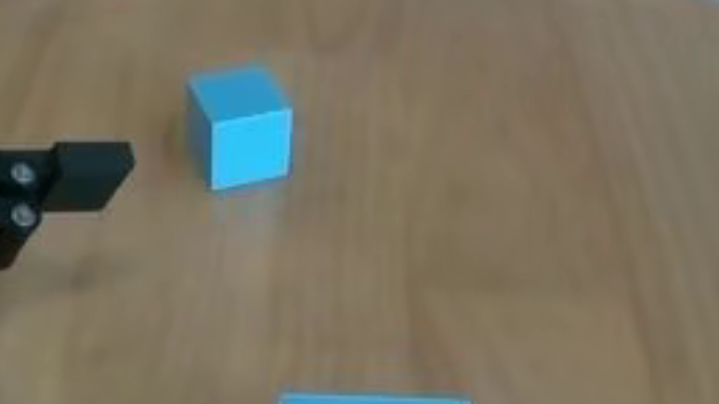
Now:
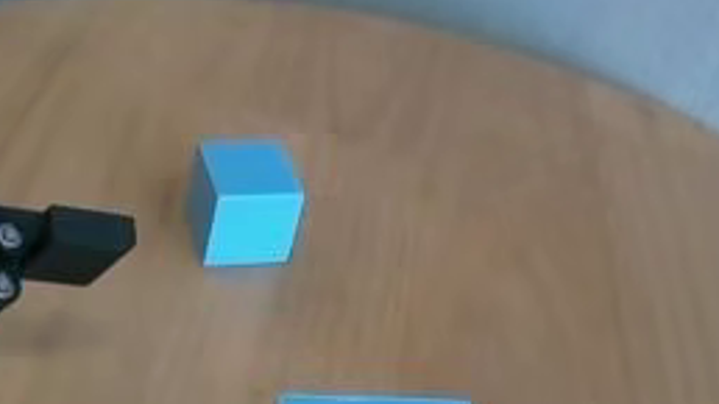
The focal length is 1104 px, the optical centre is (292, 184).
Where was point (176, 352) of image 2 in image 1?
[199, 269]
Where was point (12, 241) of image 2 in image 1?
[27, 176]
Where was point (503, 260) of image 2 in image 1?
[489, 141]
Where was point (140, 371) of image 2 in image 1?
[169, 291]
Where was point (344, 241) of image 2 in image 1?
[338, 147]
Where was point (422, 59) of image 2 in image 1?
out of view
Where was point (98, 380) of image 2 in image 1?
[132, 304]
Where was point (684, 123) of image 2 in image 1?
out of view
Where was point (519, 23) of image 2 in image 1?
out of view
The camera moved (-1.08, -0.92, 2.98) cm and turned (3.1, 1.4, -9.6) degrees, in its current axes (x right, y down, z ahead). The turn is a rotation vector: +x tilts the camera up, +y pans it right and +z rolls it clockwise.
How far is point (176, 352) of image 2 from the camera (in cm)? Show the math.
In image 1: (199, 269)
Lens distortion: small
With the camera's turn undone = (199, 269) rotated by (-3.1, -1.4, 9.6) degrees = (153, 310)
Disparity in y = 310 - 352 = -42 px
Pixels from centre = 310 - 184 = 126 px
Depth = (focal length * move down - pixels from centre * move ahead) / disparity = (1104 * (-0.92) - 126 * 2.98) / (-42) = (-1015.68 - 375.48) / (-42) = -1391.16 / (-42) = 33.1 cm
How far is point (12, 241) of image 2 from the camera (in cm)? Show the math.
In image 1: (27, 176)
Lens distortion: small
With the camera's turn undone = (27, 176) rotated by (-3.1, -1.4, 9.6) degrees = (-1, 189)
Disparity in y = 189 - 241 = -52 px
Pixels from centre = 189 - 184 = 5 px
Depth = (focal length * move down - pixels from centre * move ahead) / disparity = (1104 * (-0.92) - 5 * 2.98) / (-52) = (-1015.68 - 14.9) / (-52) = -1030.58 / (-52) = 19.8 cm
